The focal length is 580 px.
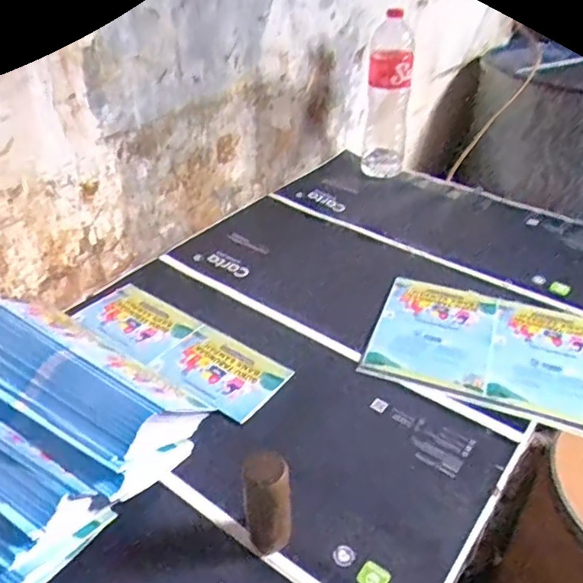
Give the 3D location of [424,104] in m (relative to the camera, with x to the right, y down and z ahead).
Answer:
(0.393, -0.554, 1.718)

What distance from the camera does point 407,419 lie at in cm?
68.3

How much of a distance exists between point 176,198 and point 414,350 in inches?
18.35

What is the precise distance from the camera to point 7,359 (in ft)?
2.175

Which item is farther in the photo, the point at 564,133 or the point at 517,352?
the point at 564,133

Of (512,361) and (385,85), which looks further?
(385,85)

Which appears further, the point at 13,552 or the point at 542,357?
the point at 542,357

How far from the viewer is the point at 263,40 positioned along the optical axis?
1.014 meters

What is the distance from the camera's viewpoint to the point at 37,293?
2.630 feet

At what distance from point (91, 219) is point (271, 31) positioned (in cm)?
47.2

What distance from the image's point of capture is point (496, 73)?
1.879 metres

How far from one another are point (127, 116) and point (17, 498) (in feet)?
1.728

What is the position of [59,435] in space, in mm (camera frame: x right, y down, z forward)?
(-235, 145, 589)

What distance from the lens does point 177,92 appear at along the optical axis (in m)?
0.880

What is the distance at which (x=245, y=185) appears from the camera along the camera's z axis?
1111mm

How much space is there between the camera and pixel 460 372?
2.473 feet

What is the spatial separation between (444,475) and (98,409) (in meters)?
0.371

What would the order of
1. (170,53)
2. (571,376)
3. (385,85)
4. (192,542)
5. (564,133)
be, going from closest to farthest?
(192,542) < (571,376) < (170,53) < (385,85) < (564,133)

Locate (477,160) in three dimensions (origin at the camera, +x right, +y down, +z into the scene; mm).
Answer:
(717, -505, 2237)

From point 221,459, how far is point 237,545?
5.15 inches

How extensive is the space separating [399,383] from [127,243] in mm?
474

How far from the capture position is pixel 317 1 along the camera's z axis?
3.628 feet

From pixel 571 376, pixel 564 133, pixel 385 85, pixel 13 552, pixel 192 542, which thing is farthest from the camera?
pixel 564 133
